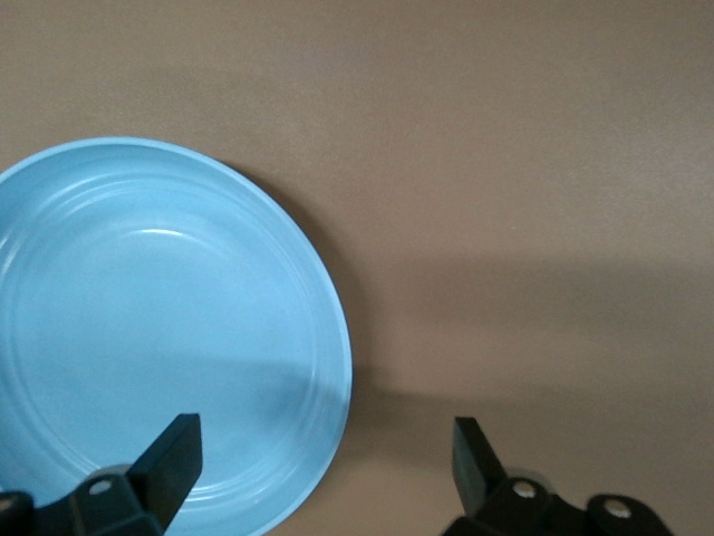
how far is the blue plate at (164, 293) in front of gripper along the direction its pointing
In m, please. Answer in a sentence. Projected onto the approach axis, the distance from the fingertips to the blue plate comes to 0.049 m.
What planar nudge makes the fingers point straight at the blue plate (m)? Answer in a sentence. For a straight-on approach to the blue plate, shift the end effector 0.083 m to the left and 0.043 m up.
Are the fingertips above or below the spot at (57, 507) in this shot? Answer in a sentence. The fingertips appear above the spot at (57, 507) in the shot.
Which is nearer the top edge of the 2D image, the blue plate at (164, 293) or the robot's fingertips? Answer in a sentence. The blue plate at (164, 293) is nearer the top of the 2D image than the robot's fingertips.
